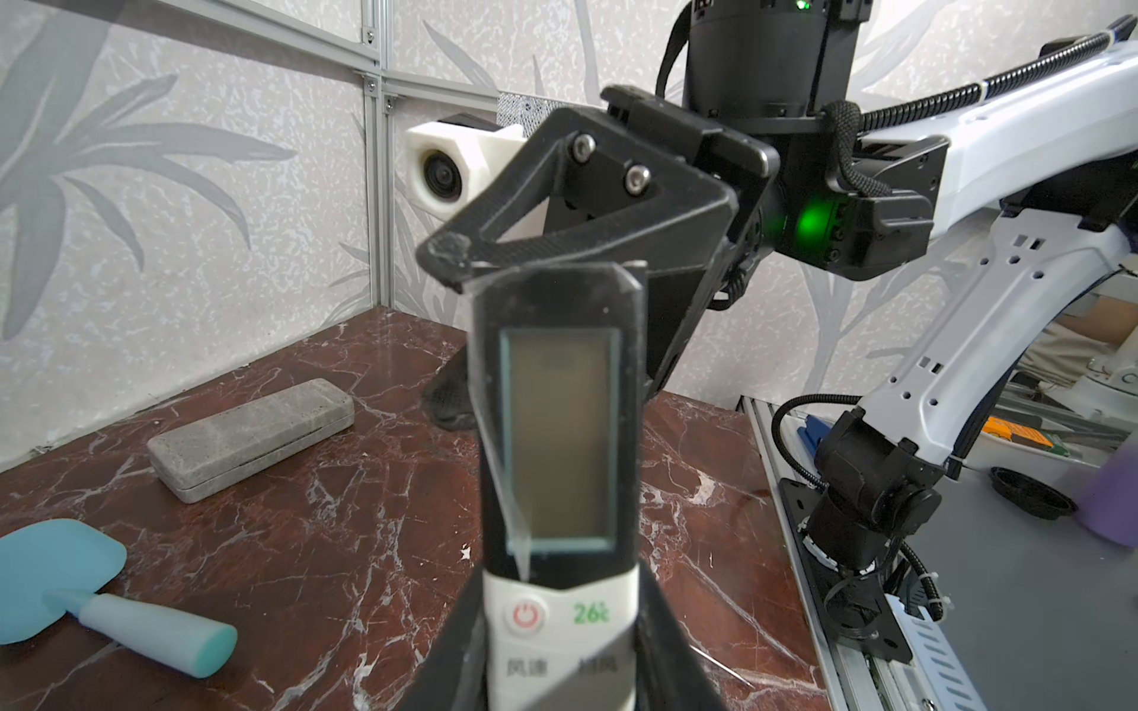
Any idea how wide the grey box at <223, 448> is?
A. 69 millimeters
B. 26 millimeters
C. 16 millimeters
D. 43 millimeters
A
